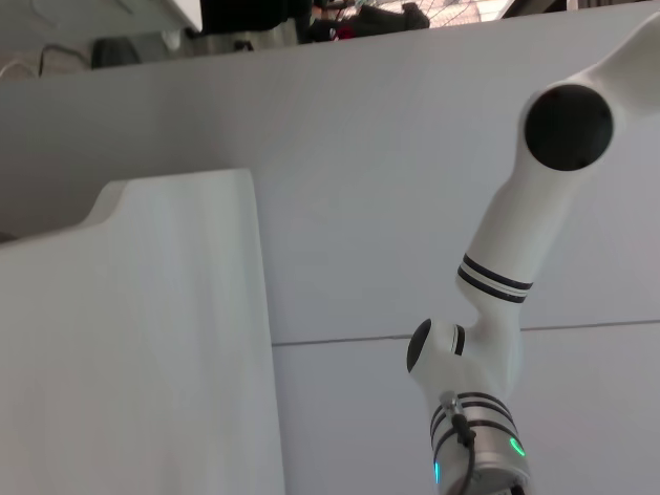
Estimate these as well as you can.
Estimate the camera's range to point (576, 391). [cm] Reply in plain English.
Along the camera's viewing axis, point (576, 391) is 82.2 centimeters out.
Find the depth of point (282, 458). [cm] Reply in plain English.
The z-distance from the camera to point (282, 458) is 87.0 centimeters.
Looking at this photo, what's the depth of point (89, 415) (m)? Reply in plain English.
Measured from the camera, point (89, 415) is 0.343 meters away.
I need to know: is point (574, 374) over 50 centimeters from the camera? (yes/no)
Yes.
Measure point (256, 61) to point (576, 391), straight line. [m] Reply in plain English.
The distance separating point (256, 61) and point (576, 391) is roughly 0.580 meters.
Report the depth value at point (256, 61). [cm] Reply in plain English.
In camera coordinates, point (256, 61) has a depth of 77.5 centimeters.
